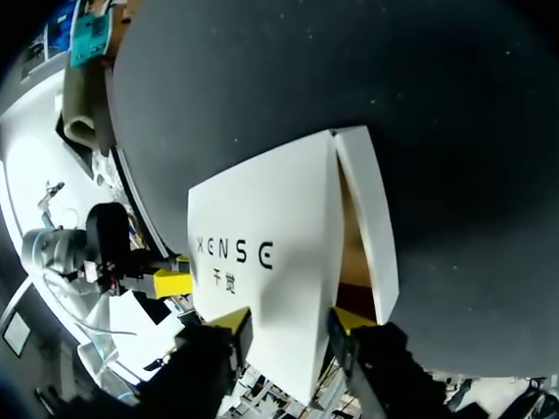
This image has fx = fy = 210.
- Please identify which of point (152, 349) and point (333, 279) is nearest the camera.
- point (333, 279)
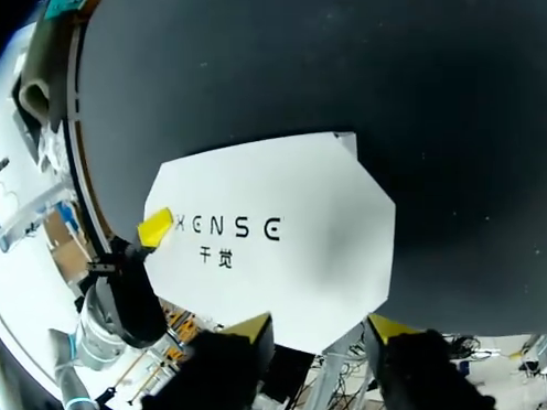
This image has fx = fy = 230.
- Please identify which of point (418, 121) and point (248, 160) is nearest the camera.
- point (418, 121)
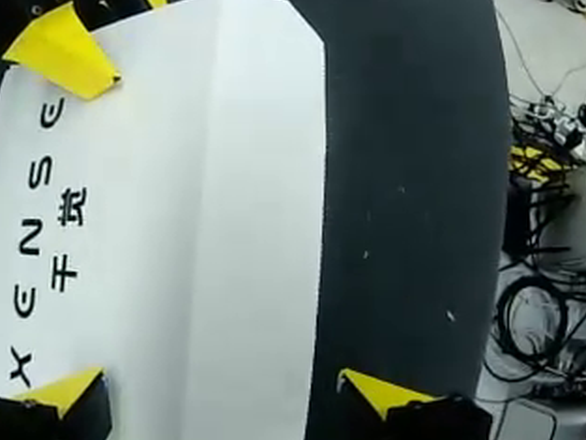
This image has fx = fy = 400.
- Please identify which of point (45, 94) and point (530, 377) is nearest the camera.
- point (45, 94)
